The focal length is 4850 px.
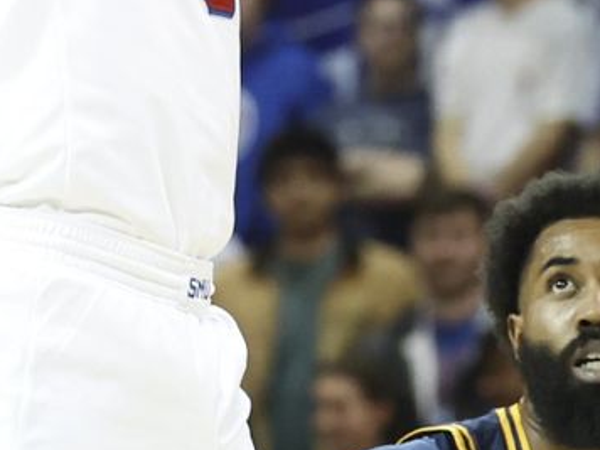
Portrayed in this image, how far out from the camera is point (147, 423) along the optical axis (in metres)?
6.13

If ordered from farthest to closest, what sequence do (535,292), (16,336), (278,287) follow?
(278,287)
(535,292)
(16,336)

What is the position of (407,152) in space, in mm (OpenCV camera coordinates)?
(393, -266, 17822)

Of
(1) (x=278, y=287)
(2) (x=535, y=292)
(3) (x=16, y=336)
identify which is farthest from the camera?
(1) (x=278, y=287)

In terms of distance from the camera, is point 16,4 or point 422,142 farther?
point 422,142

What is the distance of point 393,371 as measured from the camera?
1552 centimetres

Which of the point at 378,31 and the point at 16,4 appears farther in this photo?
the point at 378,31

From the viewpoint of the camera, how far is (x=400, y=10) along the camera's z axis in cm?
1757

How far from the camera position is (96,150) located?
6.15m

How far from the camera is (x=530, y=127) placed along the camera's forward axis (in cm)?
1720

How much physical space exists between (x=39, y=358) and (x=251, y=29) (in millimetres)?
11786

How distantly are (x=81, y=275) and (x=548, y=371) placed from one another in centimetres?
193

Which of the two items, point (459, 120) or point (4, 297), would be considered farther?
point (459, 120)

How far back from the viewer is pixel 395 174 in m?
17.6

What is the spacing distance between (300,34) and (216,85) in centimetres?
1239

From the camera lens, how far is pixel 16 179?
620 centimetres

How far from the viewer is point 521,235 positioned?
8360 mm

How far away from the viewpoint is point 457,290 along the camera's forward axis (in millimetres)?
16561

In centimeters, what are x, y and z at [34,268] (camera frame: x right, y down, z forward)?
(-33, 6, 611)

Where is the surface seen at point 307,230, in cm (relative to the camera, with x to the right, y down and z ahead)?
(3, 2, 1677)

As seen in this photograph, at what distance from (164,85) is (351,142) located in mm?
11609

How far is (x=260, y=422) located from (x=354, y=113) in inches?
69.5

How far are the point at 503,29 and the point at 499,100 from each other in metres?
0.25
